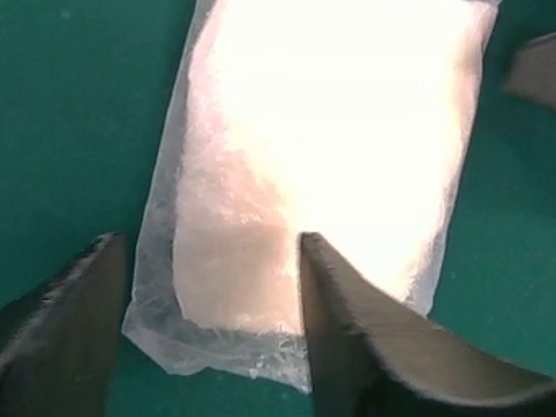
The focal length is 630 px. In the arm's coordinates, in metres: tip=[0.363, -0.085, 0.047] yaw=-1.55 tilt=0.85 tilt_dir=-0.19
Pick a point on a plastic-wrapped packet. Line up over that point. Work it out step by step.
Plastic-wrapped packet: at (326, 150)
Where the gripper would land: (200, 231)
Offset right in the picture ≈ 0.034 m
Offset up in the picture ≈ 0.020 m
Picture right, in the arm's axes = (cos(yaw), sin(yaw)) = (cos(-1.55), sin(-1.55)) = (0.021, -1.000)
Picture up, in the arm's axes = (-sin(yaw), cos(yaw)) = (1.000, 0.021)
Move = offset right × picture right + offset up × picture up = 0.034 × (0.021, -1.000) + 0.020 × (1.000, 0.021) = (0.021, -0.034) m
Goal = tip + move = (0.363, -0.085) + (0.021, -0.034) = (0.384, -0.119) m
Length of the move = √(0.021² + (-0.034)²) = 0.040 m
Lined up to begin with (within 0.02 m)? 0.040 ≥ 0.02, so no
